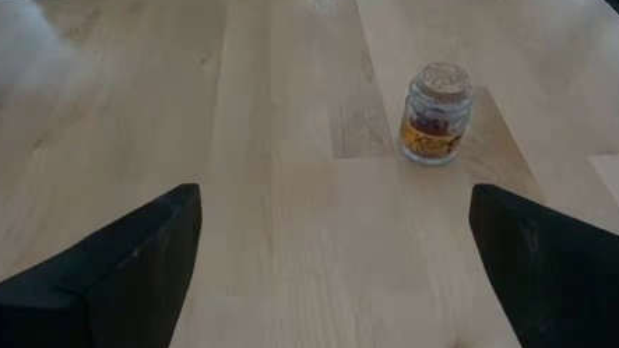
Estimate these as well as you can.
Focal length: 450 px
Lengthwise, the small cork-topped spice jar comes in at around 6.6 centimeters.
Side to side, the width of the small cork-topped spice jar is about 3.8 centimeters.
